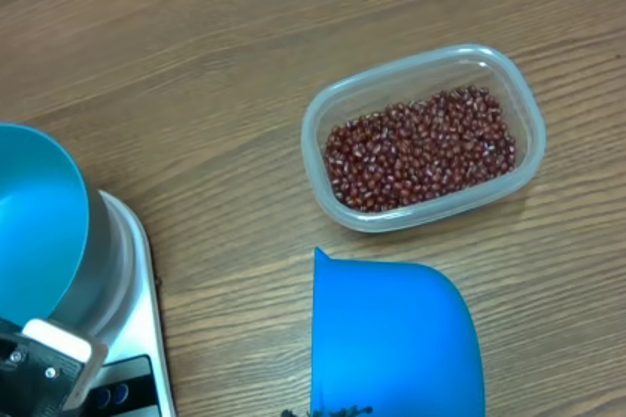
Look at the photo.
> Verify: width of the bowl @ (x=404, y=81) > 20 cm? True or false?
False.
